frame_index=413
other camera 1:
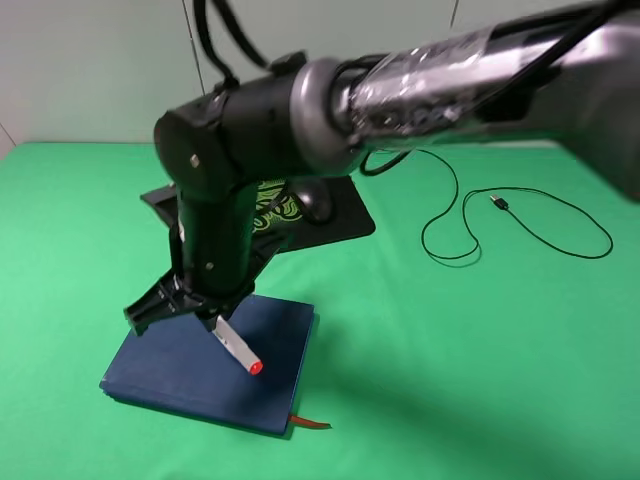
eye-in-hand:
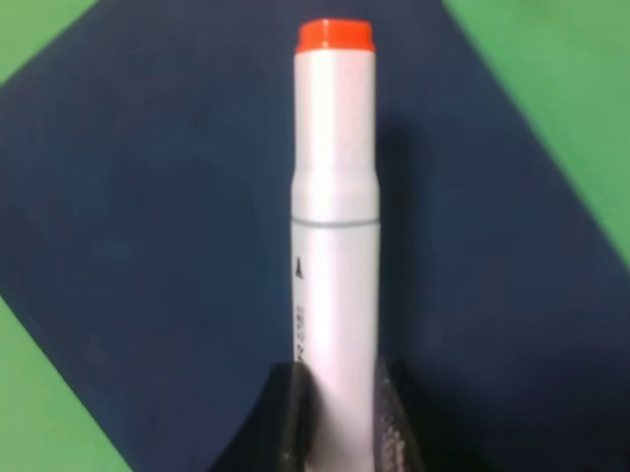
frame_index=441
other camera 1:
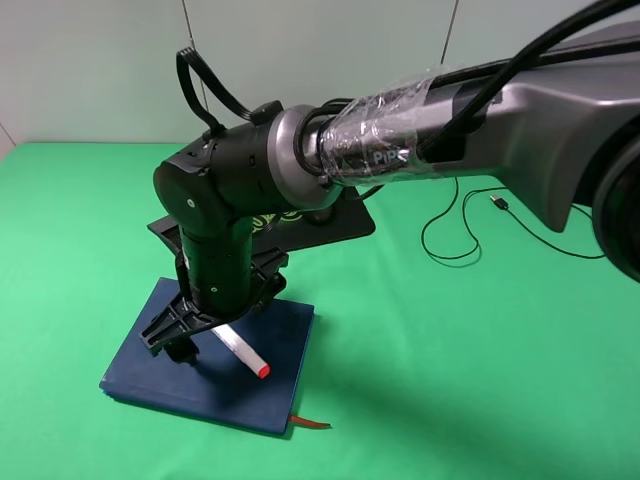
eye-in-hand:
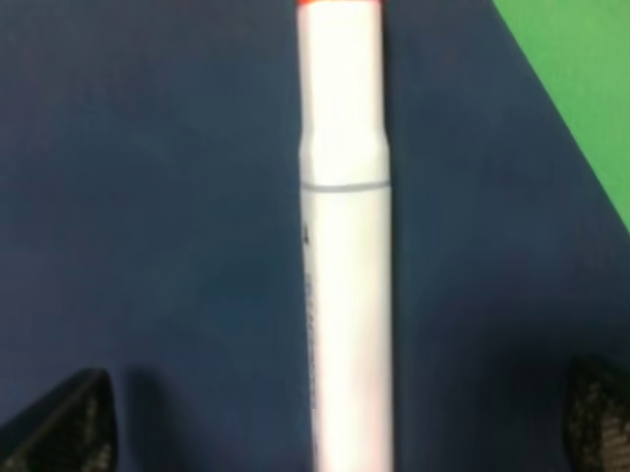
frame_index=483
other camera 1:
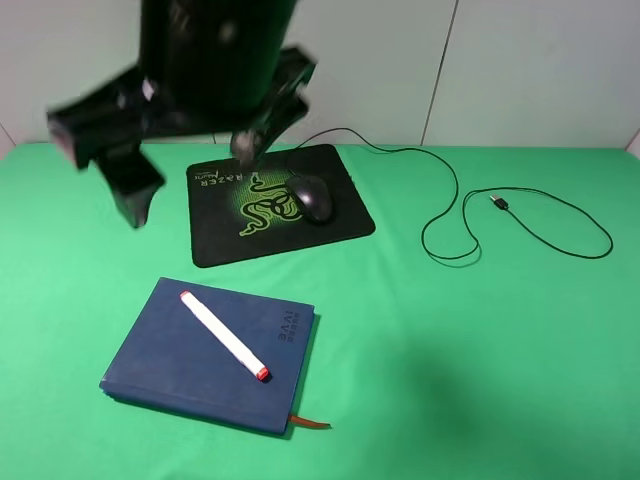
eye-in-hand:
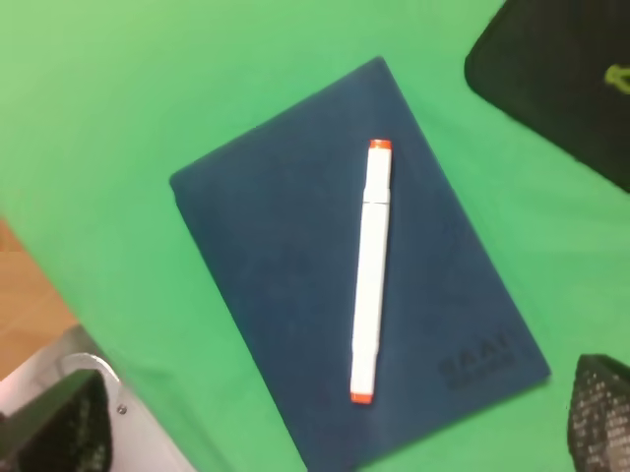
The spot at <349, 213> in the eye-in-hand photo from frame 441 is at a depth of 12 cm.
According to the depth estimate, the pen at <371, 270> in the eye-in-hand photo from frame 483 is 37 cm from the camera.
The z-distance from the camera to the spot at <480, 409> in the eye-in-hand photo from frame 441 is 14 cm.
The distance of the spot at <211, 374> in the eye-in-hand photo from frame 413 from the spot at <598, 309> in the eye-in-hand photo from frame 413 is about 12 cm.
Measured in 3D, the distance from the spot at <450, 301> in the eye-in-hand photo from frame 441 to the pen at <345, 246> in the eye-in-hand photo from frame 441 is 3 cm.
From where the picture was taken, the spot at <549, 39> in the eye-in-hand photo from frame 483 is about 37 cm away.
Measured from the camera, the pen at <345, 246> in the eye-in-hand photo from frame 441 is 12 cm away.
